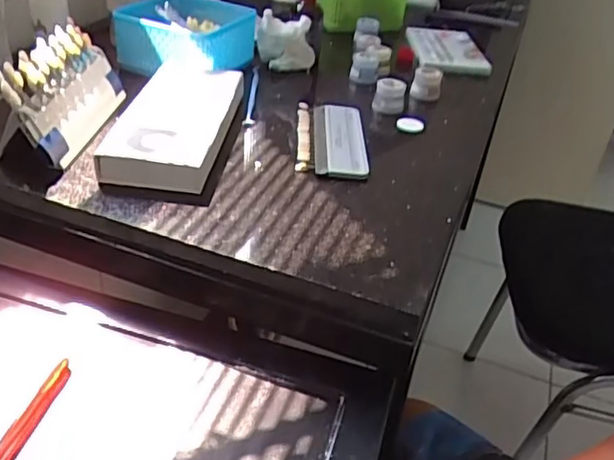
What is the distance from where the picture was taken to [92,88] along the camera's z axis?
0.589m

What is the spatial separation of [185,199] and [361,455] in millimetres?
238

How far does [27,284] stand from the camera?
504 mm

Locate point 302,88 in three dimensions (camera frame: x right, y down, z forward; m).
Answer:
(-0.005, -0.177, 0.763)

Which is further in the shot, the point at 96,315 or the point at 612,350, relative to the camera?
the point at 612,350

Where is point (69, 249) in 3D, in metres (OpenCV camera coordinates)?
(-0.193, 0.016, 0.497)

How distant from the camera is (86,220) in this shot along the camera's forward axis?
1.586 feet

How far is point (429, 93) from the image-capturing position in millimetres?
715

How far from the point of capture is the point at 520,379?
4.459 feet

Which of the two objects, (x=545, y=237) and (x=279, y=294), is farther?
(x=545, y=237)

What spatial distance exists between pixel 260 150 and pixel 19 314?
9.86 inches

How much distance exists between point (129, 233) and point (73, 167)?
100 mm

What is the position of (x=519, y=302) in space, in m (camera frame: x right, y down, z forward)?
(0.326, 0.111, 0.942)

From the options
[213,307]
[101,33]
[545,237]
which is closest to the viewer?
[213,307]

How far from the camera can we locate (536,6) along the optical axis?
44.98 inches

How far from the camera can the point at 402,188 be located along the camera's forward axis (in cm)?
54.9

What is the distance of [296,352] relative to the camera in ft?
1.548

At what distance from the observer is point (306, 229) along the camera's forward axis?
48.4cm

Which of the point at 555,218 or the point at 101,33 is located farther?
the point at 555,218

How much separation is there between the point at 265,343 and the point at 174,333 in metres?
0.069

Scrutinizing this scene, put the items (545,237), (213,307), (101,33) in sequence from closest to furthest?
1. (213,307)
2. (101,33)
3. (545,237)

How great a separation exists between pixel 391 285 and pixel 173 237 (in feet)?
0.549

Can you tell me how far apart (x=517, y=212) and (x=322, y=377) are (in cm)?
73.6
